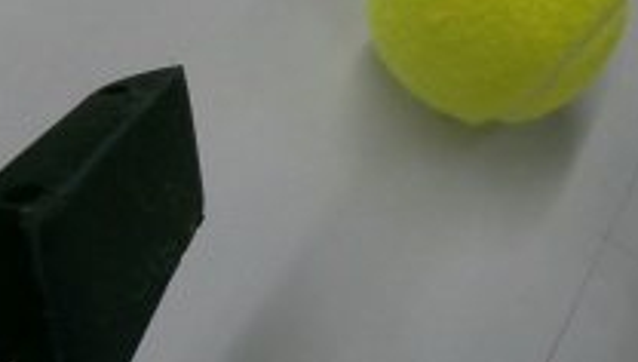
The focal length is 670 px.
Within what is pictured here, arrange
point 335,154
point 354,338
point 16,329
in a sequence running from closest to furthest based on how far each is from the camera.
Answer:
point 16,329, point 354,338, point 335,154

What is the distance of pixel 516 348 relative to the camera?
0.509 feet

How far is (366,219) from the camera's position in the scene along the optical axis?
0.17m

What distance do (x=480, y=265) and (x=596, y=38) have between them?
6.2cm

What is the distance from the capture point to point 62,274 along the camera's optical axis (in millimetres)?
74

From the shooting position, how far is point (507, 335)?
0.16m

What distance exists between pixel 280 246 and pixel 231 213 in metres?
0.01

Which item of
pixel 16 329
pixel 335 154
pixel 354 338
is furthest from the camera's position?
pixel 335 154

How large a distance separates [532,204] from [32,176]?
13.2 cm

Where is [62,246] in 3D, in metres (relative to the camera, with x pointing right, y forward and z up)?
(-0.026, 0.074, -0.007)

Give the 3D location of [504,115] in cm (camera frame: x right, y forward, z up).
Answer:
(4.6, 15.8, 1.6)

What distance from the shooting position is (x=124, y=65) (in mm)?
183

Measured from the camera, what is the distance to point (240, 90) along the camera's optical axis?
0.601 ft

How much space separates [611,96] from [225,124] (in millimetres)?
117

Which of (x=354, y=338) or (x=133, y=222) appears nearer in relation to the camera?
(x=133, y=222)

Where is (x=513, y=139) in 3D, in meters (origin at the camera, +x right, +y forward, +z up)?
(0.056, 0.185, 0.012)

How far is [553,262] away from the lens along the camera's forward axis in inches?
6.57

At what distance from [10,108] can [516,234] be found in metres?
0.13

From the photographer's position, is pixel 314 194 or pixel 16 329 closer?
pixel 16 329

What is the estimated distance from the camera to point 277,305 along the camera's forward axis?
0.511ft

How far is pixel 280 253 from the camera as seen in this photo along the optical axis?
0.16m

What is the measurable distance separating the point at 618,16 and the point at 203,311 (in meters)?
0.12

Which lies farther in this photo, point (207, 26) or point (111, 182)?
point (207, 26)
